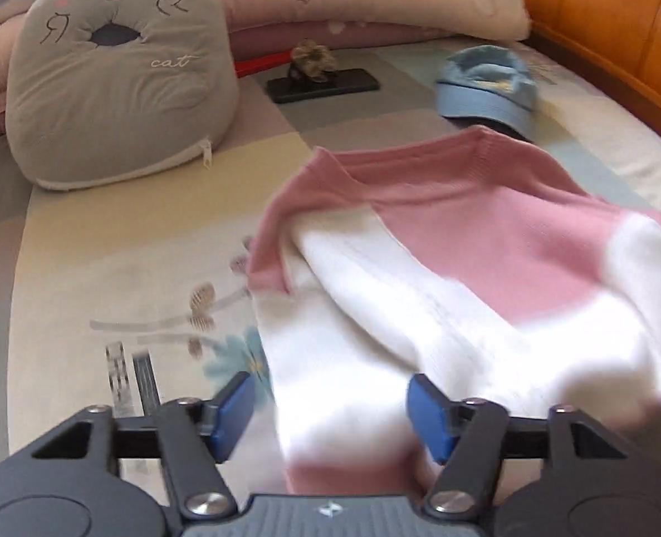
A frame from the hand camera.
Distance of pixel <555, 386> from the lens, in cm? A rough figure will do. The depth is 17 centimeters.
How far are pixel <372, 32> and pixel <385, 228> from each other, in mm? Best guess: 515 millimeters.
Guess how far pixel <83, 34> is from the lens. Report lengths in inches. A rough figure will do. Roughly 16 inches.
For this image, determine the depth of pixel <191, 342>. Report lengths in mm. The camera is 298 millimeters from pixel <191, 342>.
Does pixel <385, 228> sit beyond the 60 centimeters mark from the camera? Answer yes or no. No
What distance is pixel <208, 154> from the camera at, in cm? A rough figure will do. Pixel <208, 154> sits about 44 centimeters away.
